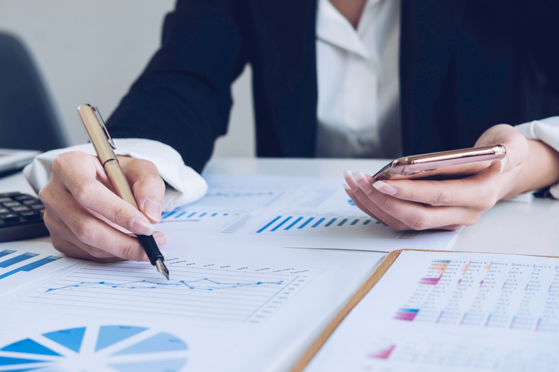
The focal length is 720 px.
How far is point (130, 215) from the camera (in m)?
0.499
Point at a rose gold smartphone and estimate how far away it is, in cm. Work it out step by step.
Position in the image: (443, 163)
Edge pixels: (373, 176), (506, 154)
Span in the image = √((506 − 373)² + (176 − 154)²) = 135 px
True span ≈ 9.3 cm
Depth = focal length × true span / span in the image = 720 × 9.3 / 135 = 49.6 cm
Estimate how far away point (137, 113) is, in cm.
72.5
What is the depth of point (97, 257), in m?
0.530
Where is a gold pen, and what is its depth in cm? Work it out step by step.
Position in the image: (116, 176)
Edge pixels: (84, 106), (168, 278)
Span in the image = √((168 − 84)² + (278 − 106)²) = 191 px
True span ≈ 14.8 cm
Depth = focal length × true span / span in the image = 720 × 14.8 / 191 = 55.8 cm
